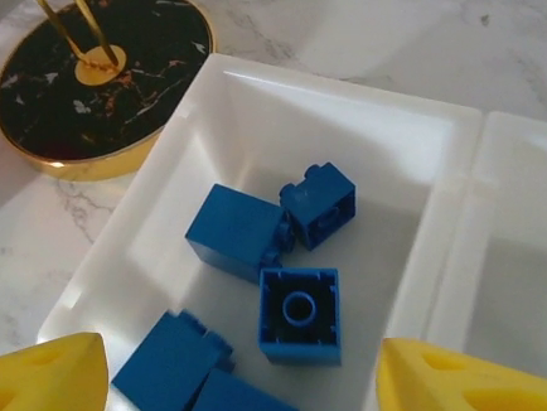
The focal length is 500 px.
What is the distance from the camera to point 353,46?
12.61 inches

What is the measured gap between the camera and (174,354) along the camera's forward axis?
8.21 inches

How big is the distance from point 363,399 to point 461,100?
0.174 meters

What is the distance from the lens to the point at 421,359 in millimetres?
83

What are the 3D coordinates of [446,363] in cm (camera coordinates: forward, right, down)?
(8.3, 2.7, 2.5)

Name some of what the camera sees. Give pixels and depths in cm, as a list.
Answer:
- tray (429, 242): 17.1 cm

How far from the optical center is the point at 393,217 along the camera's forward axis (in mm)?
258

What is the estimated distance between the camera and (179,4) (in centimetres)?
33.1

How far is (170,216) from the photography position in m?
0.219

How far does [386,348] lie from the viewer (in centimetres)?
9.1

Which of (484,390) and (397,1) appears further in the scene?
(397,1)

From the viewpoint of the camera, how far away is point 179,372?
20.5 cm

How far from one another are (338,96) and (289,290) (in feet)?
0.271

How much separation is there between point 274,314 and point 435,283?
0.227 ft

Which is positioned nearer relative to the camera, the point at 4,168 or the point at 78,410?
the point at 78,410

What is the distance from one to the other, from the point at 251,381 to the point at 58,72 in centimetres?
23.2

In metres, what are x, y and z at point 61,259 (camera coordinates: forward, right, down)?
(0.275, -0.120, 0.030)
